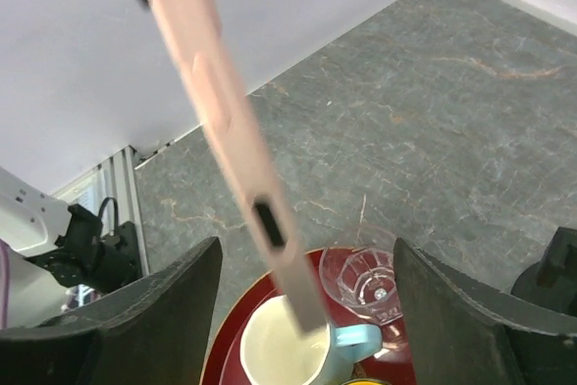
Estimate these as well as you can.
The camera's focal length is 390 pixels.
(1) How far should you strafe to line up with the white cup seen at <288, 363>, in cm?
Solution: It's 1.7 cm left.
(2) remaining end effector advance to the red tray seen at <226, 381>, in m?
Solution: 0.040 m more.
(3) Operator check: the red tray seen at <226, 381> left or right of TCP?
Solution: Left, that's it.
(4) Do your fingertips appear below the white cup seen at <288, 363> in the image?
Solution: No.
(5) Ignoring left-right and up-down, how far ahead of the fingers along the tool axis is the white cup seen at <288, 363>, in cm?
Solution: Close to 1.9 cm.
